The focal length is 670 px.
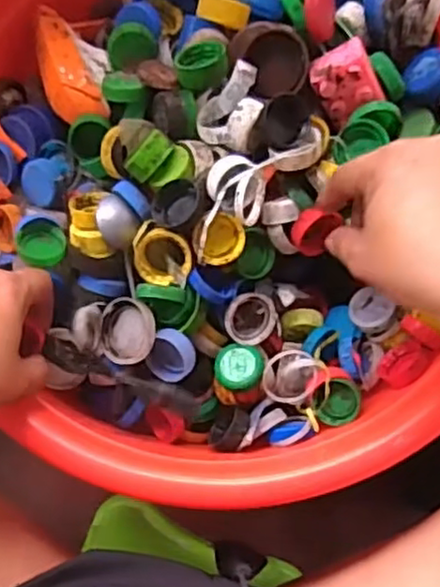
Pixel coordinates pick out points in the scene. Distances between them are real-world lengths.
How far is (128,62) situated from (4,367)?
0.716 ft

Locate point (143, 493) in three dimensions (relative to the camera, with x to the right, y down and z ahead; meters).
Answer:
(-0.044, 0.116, 0.372)

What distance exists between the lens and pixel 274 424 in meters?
0.421

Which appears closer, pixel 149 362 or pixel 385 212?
pixel 385 212

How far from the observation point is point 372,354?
450 millimetres

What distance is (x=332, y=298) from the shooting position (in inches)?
18.47

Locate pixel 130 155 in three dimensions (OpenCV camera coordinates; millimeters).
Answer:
(-54, -79, 407)

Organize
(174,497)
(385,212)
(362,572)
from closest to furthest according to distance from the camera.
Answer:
1. (385,212)
2. (174,497)
3. (362,572)

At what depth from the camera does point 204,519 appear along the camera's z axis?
2.416 feet

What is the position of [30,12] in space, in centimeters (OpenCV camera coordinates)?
(-12.7, -18.3, 46.3)

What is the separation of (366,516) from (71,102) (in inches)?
20.85

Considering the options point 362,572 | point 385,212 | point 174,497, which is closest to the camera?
point 385,212

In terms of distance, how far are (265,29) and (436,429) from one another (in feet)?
0.828

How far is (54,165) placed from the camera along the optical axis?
451 millimetres

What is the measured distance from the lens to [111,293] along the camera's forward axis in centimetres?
42.4

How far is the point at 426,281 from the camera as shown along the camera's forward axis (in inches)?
12.58

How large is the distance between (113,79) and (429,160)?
0.201m

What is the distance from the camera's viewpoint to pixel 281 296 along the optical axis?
1.464 ft

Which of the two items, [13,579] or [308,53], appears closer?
[13,579]

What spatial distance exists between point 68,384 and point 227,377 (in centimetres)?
10.6

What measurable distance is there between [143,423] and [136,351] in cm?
6.3

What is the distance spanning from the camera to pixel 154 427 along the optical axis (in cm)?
44.7

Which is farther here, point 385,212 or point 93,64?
point 93,64
